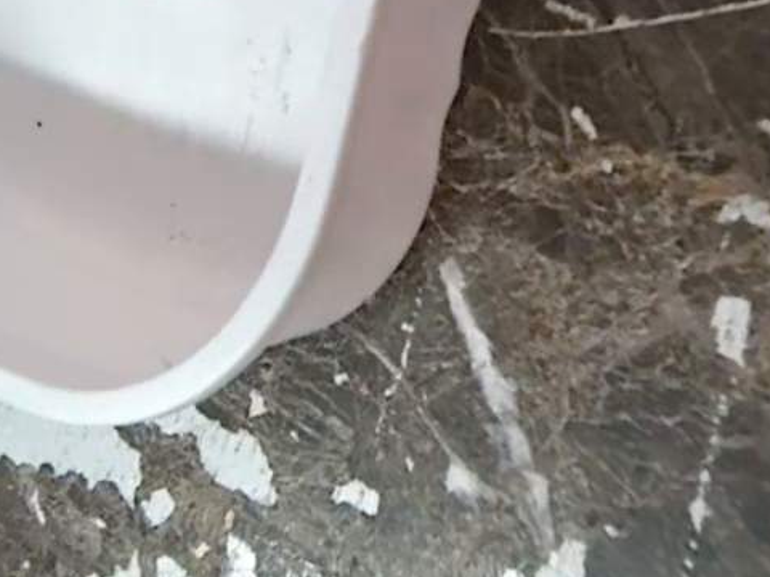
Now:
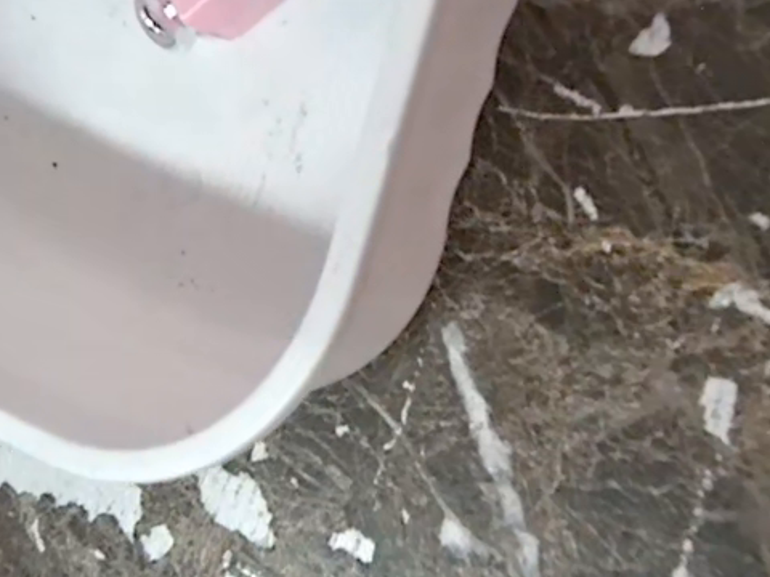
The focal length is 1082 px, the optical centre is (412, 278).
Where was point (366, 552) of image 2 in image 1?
[370, 503]
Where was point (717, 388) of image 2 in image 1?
[730, 308]
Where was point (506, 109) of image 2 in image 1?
[496, 30]
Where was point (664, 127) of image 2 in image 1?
[663, 36]
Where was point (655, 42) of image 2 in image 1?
out of view
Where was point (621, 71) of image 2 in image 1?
out of view
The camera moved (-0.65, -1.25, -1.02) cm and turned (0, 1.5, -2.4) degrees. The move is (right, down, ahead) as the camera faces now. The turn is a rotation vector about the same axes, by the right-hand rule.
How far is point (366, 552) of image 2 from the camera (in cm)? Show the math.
Same point in image 1: (370, 503)
Lens distortion: small, but non-square pixels can throw off triangulation
Estimated depth ≈ 24.0 cm
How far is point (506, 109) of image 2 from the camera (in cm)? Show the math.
Same point in image 1: (496, 30)
Lens distortion: small, but non-square pixels can throw off triangulation
Estimated depth ≈ 22.6 cm
